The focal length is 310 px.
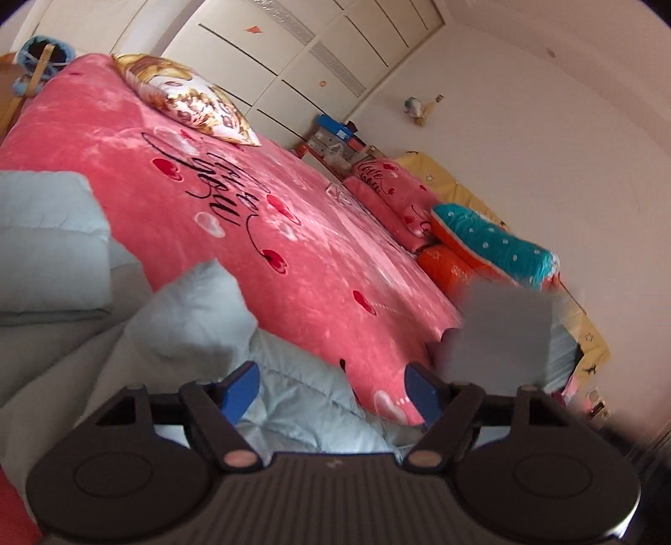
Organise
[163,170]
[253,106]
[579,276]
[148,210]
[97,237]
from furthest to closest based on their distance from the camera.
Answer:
[253,106] > [579,276] > [163,170] > [148,210] > [97,237]

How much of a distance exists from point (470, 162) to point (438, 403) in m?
2.168

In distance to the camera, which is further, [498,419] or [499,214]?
[499,214]

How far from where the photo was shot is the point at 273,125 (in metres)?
2.159

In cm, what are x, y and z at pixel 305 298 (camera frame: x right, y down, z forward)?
(-3.5, 0.5, 39.3)

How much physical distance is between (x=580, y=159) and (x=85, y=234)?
2.324 m

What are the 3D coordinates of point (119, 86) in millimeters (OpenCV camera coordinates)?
(-465, -452, 442)

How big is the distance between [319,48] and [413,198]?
146.0 centimetres

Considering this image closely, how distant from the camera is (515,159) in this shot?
66.02 inches

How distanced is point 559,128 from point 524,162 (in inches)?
16.73

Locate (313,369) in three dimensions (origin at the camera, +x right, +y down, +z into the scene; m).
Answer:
(-0.016, 0.056, 0.227)

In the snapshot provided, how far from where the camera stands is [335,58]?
191.6 centimetres

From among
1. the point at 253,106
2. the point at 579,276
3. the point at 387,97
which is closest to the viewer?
the point at 579,276

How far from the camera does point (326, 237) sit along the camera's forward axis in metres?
0.645

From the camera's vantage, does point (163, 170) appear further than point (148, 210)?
Yes

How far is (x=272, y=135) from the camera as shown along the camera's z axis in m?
2.235

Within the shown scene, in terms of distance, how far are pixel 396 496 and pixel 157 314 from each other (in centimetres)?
11.9

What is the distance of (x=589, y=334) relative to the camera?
1.297 m

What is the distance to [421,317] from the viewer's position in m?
0.765

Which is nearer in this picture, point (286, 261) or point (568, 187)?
point (286, 261)

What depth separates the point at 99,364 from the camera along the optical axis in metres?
0.113

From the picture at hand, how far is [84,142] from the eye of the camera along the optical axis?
0.811 ft

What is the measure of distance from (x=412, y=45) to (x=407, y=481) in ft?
10.163
